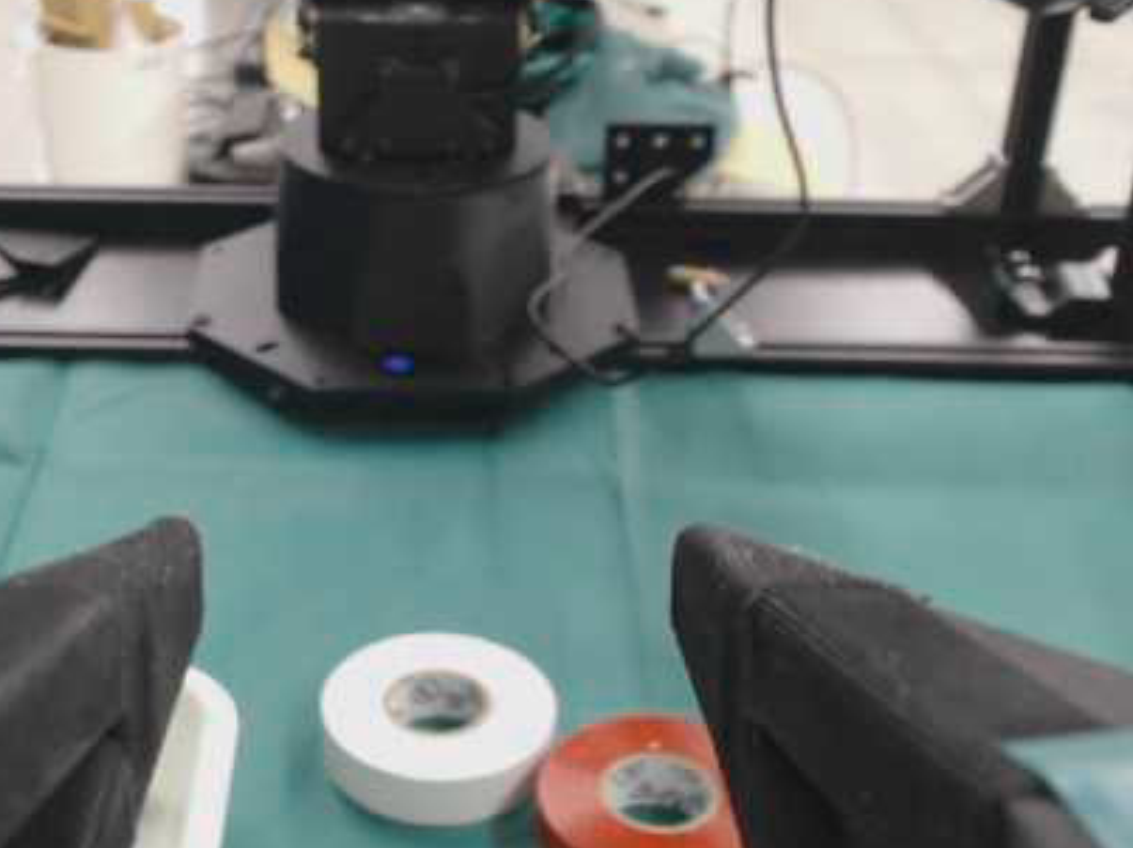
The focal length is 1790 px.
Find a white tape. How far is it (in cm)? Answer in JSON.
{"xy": [443, 722], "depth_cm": 60.1}
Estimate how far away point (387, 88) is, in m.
0.761
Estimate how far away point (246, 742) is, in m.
0.596
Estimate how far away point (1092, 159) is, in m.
1.023
